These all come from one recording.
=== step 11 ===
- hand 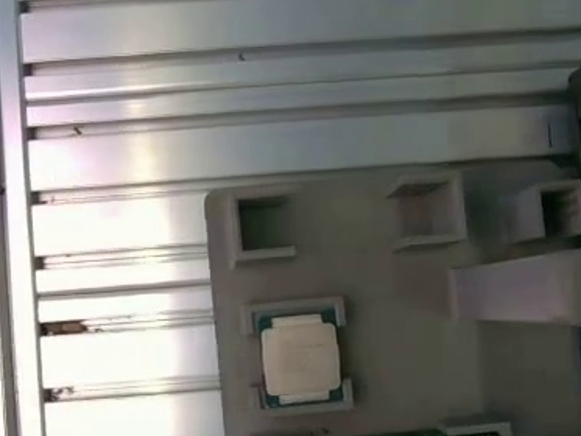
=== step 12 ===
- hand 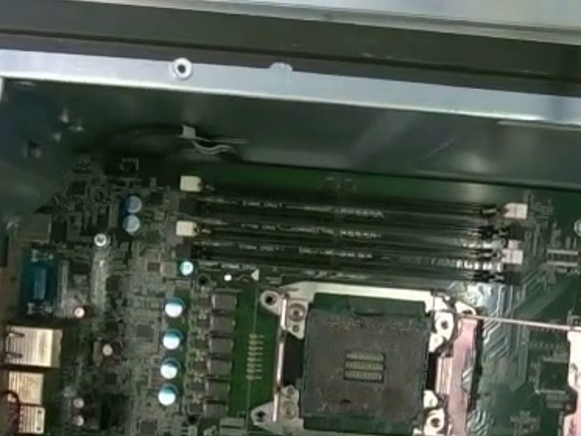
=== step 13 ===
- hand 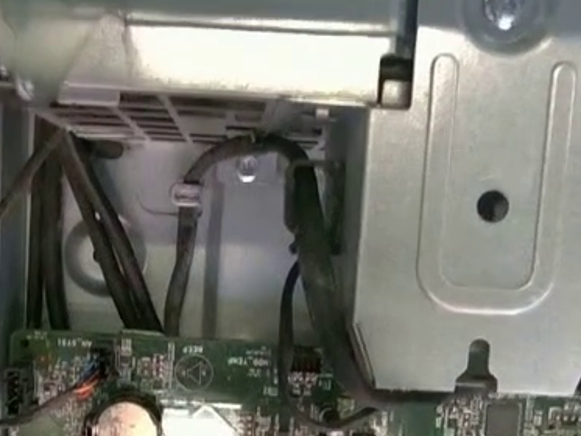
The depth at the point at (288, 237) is 8.4 inches.
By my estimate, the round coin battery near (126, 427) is 7.4 inches from the camera.
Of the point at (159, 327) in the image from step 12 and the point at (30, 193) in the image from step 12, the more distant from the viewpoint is the point at (159, 327) in the image from step 12.
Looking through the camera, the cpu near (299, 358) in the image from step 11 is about 13.6 inches away.
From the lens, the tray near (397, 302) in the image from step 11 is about 14.6 inches away.
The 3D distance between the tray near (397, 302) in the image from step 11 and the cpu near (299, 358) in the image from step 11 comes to 2.7 inches.
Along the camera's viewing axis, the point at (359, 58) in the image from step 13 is 4.7 inches out.
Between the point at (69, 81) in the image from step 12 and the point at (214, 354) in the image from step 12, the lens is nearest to the point at (69, 81) in the image from step 12.
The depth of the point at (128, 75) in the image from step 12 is 5.7 inches.
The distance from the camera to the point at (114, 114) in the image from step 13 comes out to 5.9 inches.
